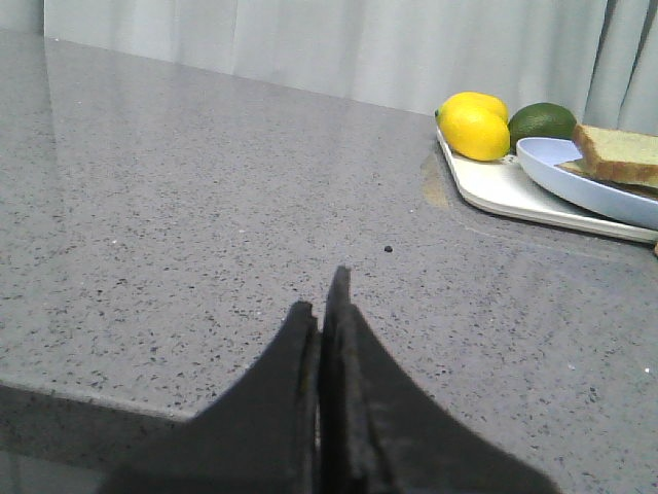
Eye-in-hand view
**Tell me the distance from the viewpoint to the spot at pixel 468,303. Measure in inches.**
around 12 in

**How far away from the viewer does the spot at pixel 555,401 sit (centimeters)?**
around 23 cm

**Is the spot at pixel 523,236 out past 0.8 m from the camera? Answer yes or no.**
no

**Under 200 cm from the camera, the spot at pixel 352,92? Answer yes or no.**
yes

